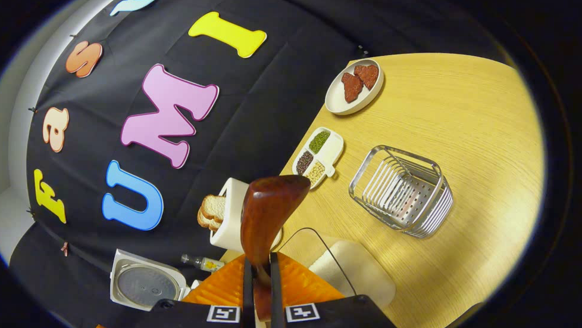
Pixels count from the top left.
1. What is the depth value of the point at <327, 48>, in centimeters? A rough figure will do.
65 cm
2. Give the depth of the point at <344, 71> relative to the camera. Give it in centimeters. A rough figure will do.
47 cm
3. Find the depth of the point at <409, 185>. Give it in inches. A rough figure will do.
9 in
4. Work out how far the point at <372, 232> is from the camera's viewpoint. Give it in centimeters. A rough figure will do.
25 cm
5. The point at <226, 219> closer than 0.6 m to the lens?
Yes
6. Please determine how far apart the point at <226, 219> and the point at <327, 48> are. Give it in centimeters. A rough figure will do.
79 cm
